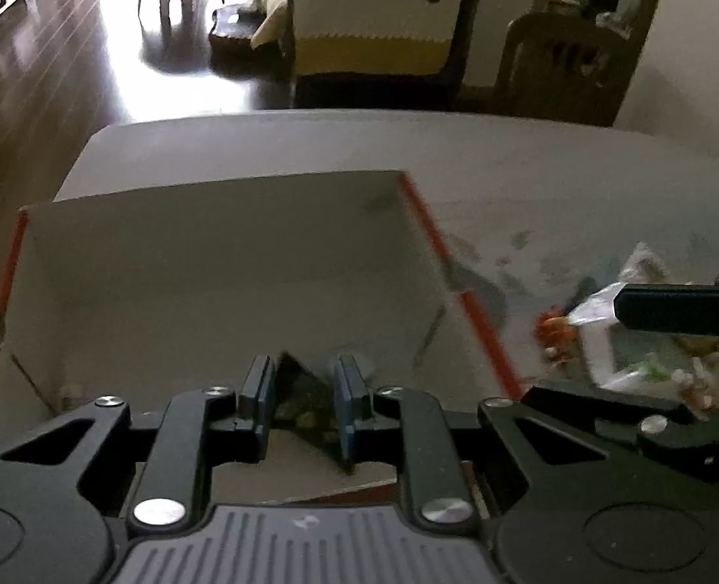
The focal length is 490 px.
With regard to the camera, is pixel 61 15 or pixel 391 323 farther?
pixel 61 15

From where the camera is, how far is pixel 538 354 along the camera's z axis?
1.263 ft

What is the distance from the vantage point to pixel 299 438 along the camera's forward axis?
304 mm

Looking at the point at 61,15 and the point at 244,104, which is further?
the point at 61,15

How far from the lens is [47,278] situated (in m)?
0.296

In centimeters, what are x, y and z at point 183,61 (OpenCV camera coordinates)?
(-89.2, -118.7, 220.2)

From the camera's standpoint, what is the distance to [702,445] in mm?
88

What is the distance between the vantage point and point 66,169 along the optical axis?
1550mm

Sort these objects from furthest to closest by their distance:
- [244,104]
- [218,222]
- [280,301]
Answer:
[244,104] → [280,301] → [218,222]

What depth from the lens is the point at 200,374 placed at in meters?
0.326

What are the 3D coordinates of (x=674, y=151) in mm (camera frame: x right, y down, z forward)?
(552, -224, 689)

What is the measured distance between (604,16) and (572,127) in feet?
8.742

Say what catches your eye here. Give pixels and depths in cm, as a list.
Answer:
- grey table (571,169): 58.0 cm
- dark packet (303,394): 30.5 cm
- open cardboard box (205,273): 35.8 cm

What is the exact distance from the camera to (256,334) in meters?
0.355

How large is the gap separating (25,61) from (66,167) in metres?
1.272

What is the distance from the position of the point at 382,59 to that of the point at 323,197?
1706 millimetres

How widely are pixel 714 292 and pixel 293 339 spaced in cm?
27.9

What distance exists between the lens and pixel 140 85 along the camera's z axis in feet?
6.563
